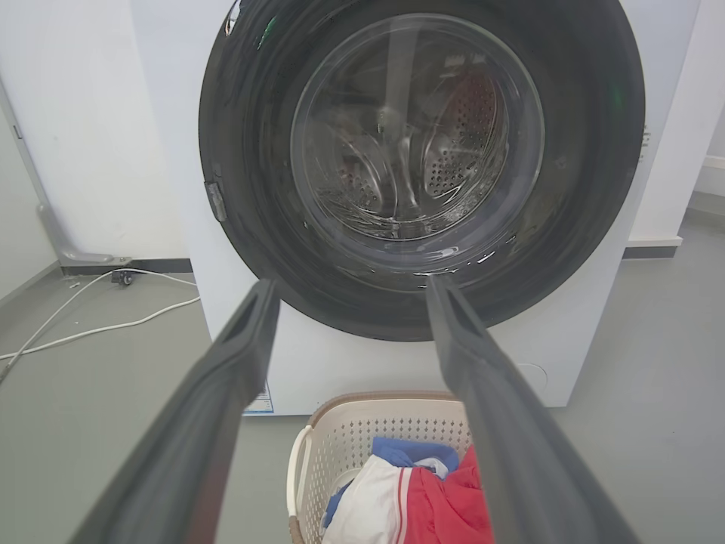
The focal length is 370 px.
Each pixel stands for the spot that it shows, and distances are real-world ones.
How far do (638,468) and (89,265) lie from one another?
1.472 metres

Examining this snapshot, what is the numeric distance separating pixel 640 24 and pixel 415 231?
13.63 inches

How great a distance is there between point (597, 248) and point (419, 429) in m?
0.374

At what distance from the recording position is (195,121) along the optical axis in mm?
418

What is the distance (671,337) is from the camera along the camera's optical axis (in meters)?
0.864

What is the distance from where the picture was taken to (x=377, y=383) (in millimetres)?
630

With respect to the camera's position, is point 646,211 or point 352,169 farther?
point 646,211

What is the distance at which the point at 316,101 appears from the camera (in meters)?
0.429

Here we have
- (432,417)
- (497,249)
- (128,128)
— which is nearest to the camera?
(497,249)

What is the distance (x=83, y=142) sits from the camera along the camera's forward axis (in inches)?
39.22

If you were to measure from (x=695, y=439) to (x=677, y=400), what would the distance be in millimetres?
91

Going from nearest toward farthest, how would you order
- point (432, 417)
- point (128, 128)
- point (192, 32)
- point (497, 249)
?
point (192, 32), point (497, 249), point (432, 417), point (128, 128)

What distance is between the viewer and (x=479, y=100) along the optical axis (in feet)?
1.430

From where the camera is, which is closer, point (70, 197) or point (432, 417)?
point (432, 417)

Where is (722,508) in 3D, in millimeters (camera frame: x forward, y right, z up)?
(531, 554, -365)

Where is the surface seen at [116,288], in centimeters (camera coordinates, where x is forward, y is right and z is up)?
(113.4, -75.5, -5.0)

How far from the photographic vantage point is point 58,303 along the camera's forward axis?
1067 millimetres

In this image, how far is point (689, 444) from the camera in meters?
0.625

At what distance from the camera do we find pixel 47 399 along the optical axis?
76.8cm

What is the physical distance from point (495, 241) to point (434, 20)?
0.272m

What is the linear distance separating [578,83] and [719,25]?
958 mm

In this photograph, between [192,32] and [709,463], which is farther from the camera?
[709,463]

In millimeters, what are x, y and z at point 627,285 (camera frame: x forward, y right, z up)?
(1060, 779, -40)
